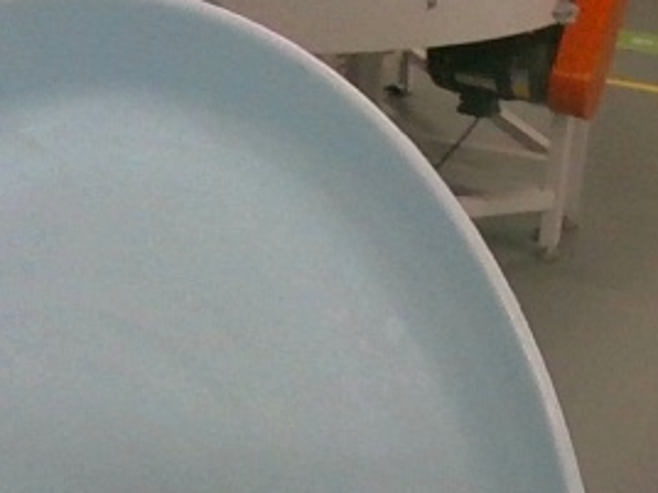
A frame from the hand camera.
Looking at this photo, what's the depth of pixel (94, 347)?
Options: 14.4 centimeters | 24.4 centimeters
14.4 centimeters
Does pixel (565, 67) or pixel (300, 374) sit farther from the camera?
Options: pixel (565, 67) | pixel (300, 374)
pixel (565, 67)
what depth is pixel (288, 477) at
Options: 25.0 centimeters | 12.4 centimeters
12.4 centimeters
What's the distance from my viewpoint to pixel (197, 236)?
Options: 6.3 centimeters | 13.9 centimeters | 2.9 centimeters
13.9 centimeters
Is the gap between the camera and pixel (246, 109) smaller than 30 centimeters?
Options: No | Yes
Yes
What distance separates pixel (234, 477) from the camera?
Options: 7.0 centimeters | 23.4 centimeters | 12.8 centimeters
12.8 centimeters
